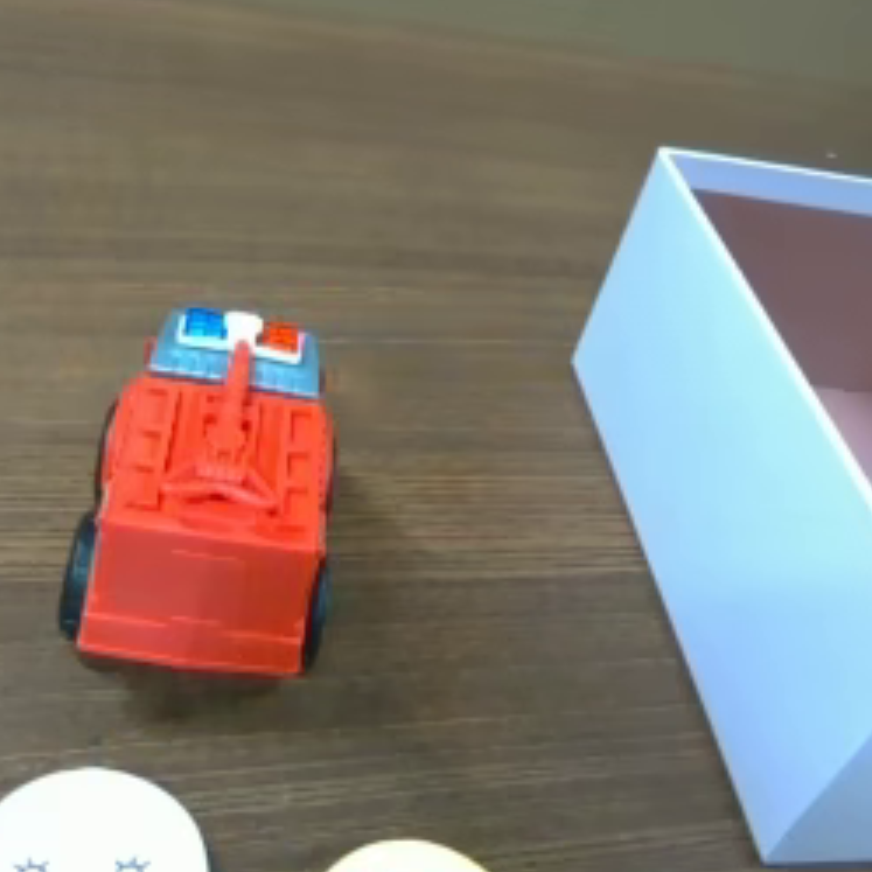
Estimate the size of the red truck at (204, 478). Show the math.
True size ≈ 8.4 cm
Edge pixels: (184, 670), (222, 312)
Size in pixels = √((222 − 184)² + (670 − 312)²) = 360 px
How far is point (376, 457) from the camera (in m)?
0.355
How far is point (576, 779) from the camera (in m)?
0.281
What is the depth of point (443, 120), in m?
0.547
